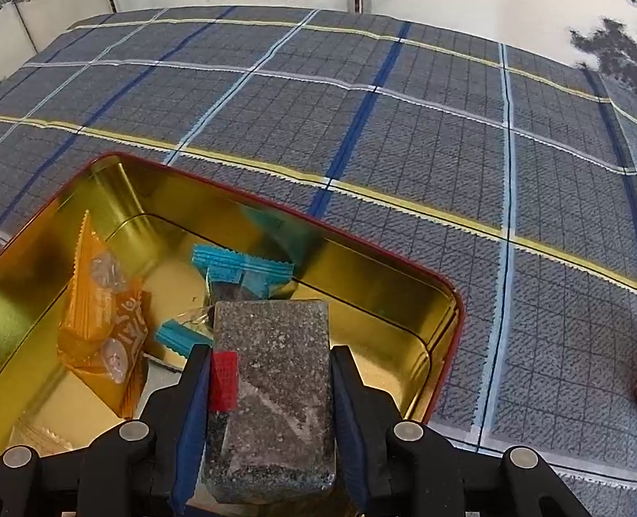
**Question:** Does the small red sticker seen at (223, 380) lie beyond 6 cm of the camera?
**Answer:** Yes

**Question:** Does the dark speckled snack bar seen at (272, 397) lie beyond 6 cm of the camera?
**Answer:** Yes

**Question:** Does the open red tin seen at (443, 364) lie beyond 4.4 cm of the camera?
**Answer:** Yes

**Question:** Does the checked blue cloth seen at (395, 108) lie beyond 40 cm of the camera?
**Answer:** No

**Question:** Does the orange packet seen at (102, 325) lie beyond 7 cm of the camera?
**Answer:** Yes

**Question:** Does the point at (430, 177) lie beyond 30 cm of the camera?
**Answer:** No

